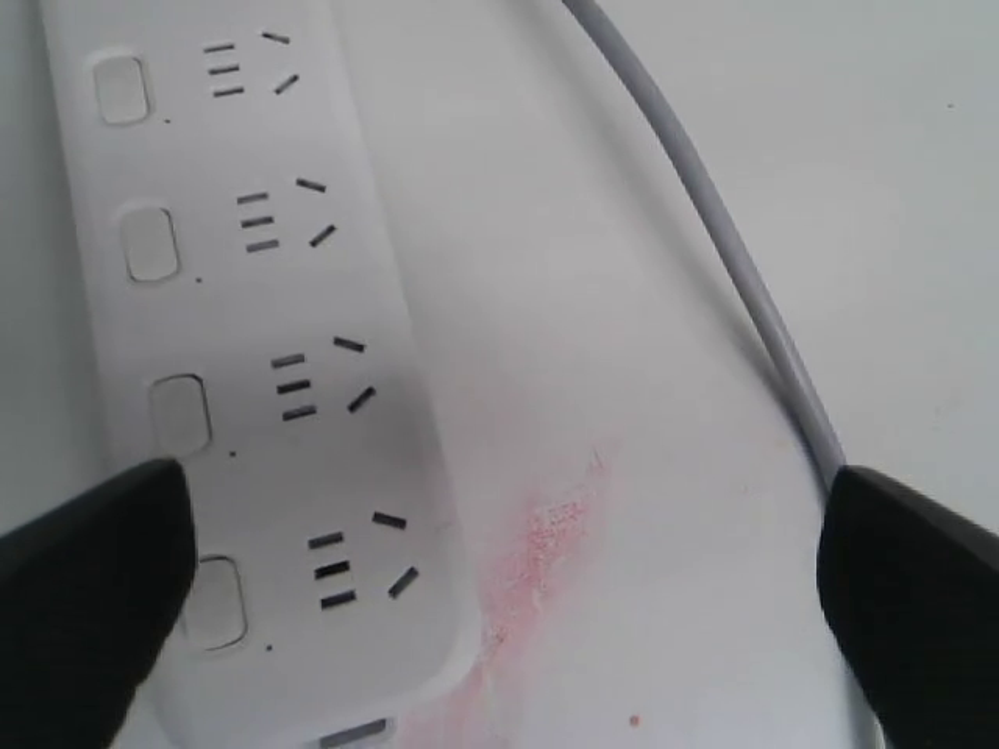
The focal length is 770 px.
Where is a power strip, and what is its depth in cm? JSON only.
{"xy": [258, 358], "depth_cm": 17.8}
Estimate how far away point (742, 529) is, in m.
0.213
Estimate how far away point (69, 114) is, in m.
0.188
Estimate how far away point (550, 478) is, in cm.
20.9
